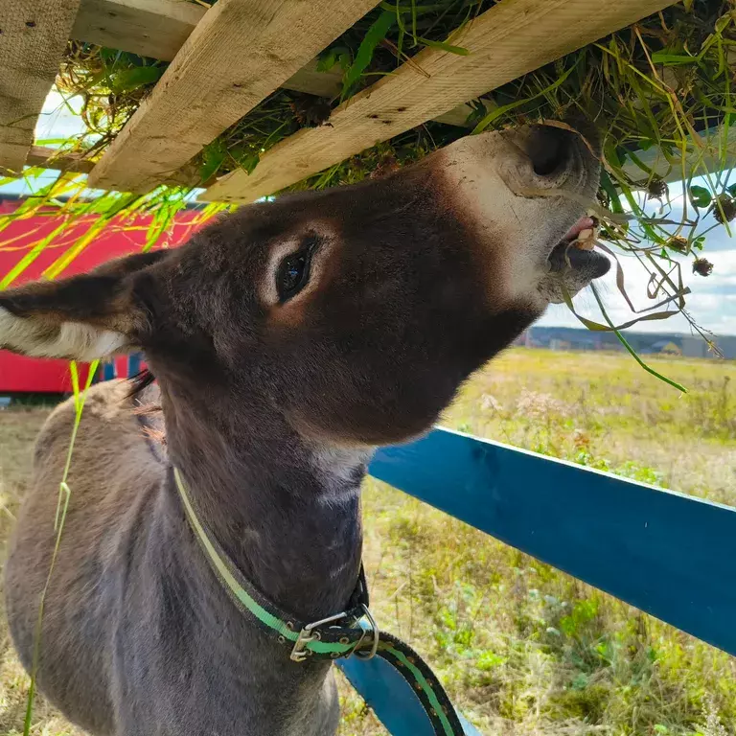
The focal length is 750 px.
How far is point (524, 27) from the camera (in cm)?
48.8
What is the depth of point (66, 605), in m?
0.943
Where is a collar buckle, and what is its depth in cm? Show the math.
Pixel: (311, 636)
Edge pixels: (289, 658), (343, 610)
Size in pixels = √((343 − 289)² + (658 − 610)²) = 72 px
Real size ≈ 6.5 cm
Distance from the camera = focal length × real size ÷ size in pixels = 750 × 6.5 ÷ 72 = 67.7 cm
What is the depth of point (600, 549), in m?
0.725
